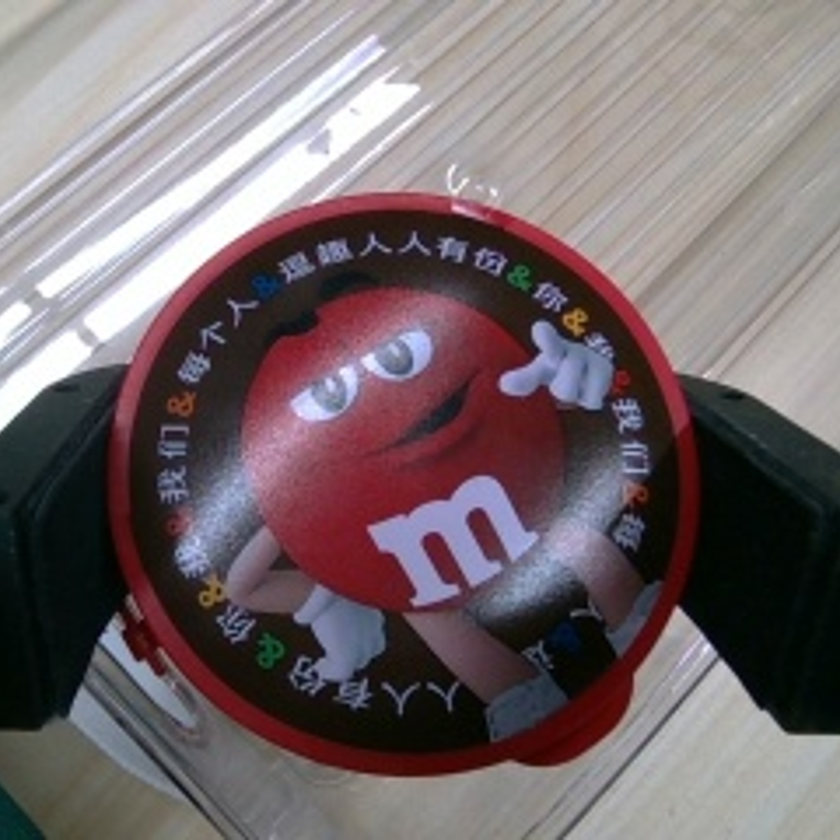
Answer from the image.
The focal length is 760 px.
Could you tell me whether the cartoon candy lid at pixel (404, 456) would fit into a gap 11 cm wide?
yes
